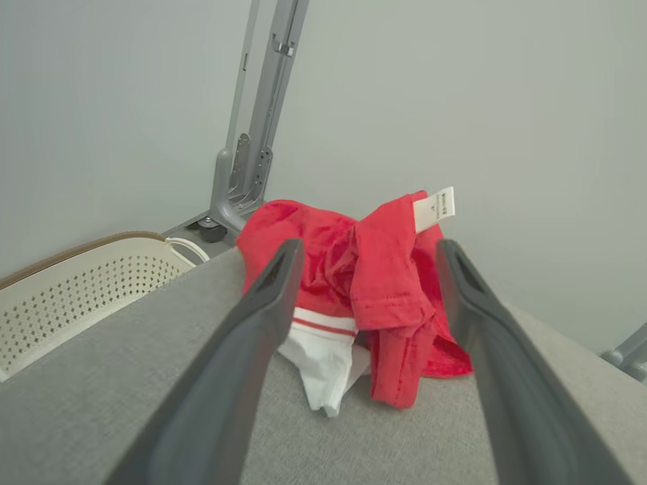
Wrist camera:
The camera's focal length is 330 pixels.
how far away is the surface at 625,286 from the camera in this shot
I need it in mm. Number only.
598
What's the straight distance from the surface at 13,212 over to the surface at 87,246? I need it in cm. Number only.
11.5
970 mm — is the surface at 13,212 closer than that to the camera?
yes
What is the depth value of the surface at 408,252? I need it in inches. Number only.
8.4
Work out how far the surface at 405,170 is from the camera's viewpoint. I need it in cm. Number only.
74.3
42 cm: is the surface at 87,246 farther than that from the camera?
yes
